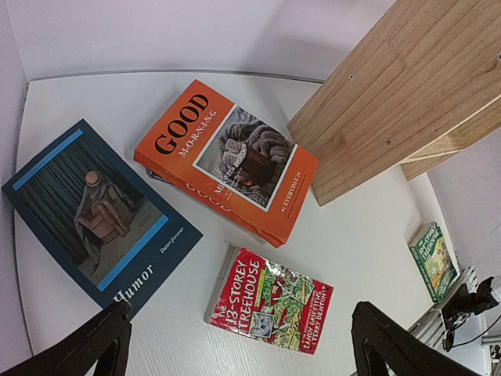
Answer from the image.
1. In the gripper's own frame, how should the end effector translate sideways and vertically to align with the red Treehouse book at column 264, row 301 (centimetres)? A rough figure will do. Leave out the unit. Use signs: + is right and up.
(3, -25)
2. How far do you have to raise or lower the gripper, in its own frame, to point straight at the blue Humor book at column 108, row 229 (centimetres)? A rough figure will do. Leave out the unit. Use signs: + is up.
-11
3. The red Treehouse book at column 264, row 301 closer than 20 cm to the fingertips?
no
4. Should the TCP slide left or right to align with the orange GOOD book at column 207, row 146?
left
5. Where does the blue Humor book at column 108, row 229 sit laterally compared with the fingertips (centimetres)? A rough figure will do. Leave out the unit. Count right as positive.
-19
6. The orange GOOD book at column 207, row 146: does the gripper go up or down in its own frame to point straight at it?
down
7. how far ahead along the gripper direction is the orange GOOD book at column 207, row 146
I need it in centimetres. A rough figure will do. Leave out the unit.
33
